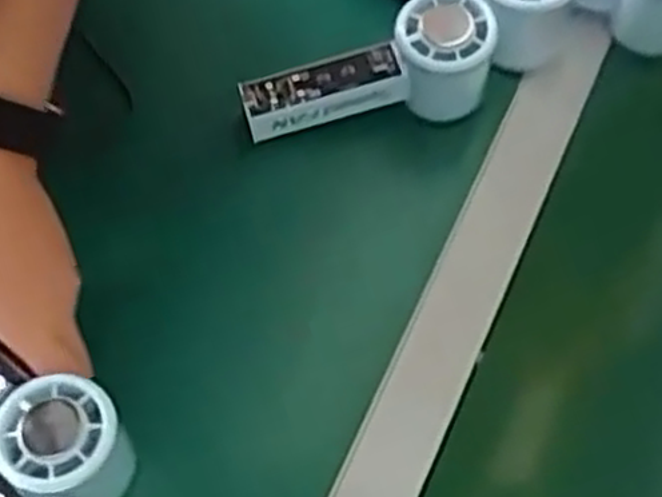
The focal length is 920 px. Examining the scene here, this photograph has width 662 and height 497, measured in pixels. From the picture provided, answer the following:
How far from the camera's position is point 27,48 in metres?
0.43

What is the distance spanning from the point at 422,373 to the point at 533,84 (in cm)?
21.1

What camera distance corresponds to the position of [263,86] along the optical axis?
0.54 m

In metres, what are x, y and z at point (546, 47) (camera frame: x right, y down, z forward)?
(0.134, -0.124, 0.591)

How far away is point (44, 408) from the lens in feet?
1.38

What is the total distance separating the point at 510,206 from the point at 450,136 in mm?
60

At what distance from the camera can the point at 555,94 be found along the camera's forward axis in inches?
23.53

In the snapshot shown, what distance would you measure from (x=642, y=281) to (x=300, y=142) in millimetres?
699

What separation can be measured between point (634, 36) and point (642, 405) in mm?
588

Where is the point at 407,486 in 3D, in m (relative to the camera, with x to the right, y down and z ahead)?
(0.040, 0.126, 0.476)

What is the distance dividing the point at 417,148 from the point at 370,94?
0.05 metres

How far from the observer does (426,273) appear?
0.53 meters

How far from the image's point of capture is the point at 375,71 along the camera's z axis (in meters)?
0.55

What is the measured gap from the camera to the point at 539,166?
571 mm

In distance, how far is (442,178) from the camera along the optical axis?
56.7 cm

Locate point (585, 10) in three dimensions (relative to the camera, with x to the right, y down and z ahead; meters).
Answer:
(0.159, -0.148, 0.593)

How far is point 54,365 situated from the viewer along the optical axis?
452mm
